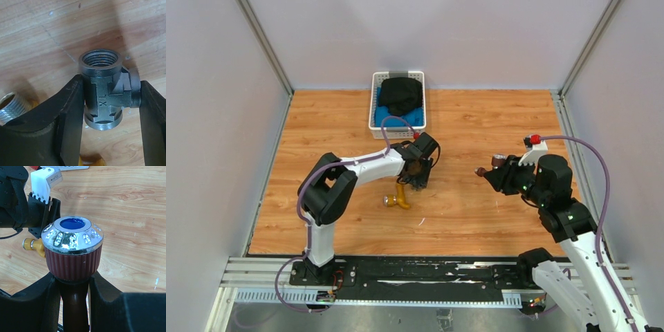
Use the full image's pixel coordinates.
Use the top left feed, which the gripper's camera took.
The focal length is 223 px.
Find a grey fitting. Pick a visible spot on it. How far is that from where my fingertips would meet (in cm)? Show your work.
Where the fingertips would meet: at (113, 84), depth ~ 14.9 cm
Grey fitting: at (100, 101), depth ~ 13.2 cm
Forward = object depth - fingertip depth = 13.2 - 14.9 = -1.7 cm
Right of the fingertips ~ -0.7 cm
Down from the fingertips ~ 0.8 cm
Straight-line distance = sqrt(forward**2 + right**2 + down**2) = sqrt((-1.7)**2 + (-0.7)**2 + 0.8**2) = 2.0 cm
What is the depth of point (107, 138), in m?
0.183
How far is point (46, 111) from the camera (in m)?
0.088
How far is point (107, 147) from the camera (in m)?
0.187
